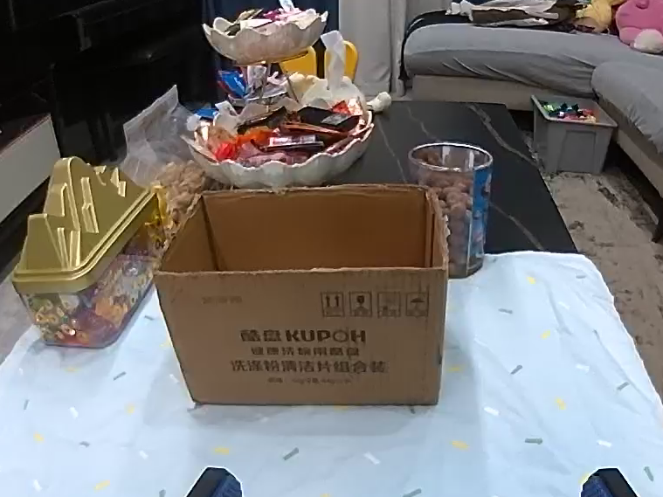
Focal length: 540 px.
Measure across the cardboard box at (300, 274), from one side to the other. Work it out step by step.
Actual size ≈ 20.5 cm
Edge pixels: (300, 189), (300, 403)
Size in pixels = 403 - 189 = 214 px
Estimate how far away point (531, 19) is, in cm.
203.1
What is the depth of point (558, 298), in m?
0.619
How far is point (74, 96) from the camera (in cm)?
161.8
